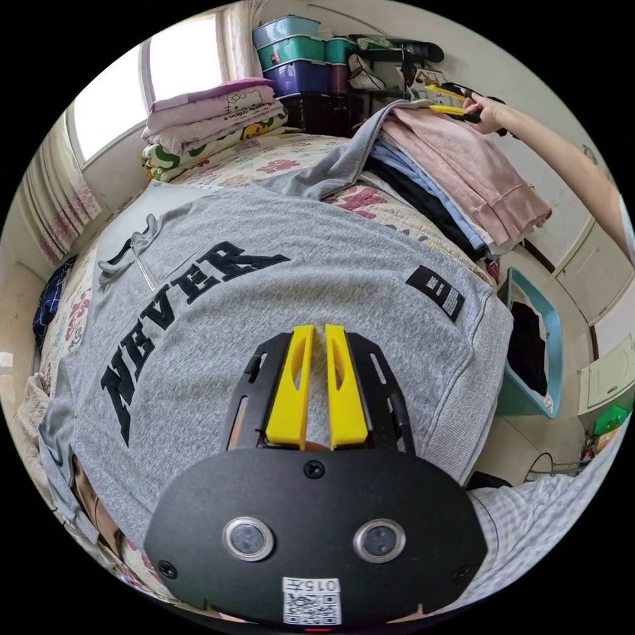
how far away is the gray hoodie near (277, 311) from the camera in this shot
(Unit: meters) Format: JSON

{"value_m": 0.250}

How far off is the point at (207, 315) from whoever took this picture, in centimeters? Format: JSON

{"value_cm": 25.3}

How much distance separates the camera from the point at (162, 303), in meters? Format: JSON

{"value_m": 0.267}

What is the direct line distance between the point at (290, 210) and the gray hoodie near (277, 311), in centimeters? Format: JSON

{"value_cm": 24.8}

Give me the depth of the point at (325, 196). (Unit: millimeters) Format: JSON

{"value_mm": 442}

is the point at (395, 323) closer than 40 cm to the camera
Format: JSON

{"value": true}

